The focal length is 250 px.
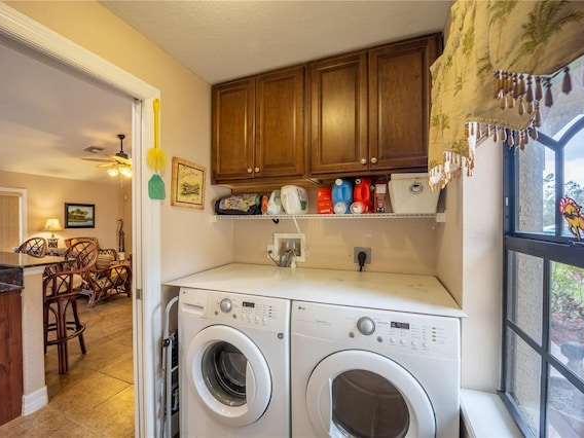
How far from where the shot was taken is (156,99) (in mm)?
1375

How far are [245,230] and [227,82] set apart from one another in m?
1.15

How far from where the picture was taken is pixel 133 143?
4.45ft

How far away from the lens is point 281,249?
2.03 meters

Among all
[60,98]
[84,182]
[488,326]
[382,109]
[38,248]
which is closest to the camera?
[488,326]

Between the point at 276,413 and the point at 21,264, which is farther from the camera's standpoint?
the point at 21,264

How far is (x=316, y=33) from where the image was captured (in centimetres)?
136

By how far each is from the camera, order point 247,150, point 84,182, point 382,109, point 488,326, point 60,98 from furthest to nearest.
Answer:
point 84,182
point 60,98
point 247,150
point 382,109
point 488,326

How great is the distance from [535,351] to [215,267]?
1.76 m

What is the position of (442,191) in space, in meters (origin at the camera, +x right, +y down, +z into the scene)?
(0.87, -0.16, 1.52)

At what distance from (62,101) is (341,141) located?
2.60 metres

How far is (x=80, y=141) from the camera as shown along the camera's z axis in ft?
10.8

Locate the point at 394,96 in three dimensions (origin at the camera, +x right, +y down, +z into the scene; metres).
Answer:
(0.57, -0.69, 1.44)

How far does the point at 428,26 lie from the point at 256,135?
1115mm

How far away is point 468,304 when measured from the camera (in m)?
1.08

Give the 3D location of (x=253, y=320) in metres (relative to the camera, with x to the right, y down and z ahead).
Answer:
(-0.19, 0.50, 1.22)

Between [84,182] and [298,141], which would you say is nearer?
[298,141]

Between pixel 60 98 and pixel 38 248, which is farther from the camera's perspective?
pixel 38 248

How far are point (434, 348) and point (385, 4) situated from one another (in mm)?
1508

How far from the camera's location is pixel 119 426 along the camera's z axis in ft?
5.18

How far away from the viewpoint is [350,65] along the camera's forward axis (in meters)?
1.53

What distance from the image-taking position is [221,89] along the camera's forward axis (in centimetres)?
183

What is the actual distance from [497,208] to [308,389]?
1090 millimetres
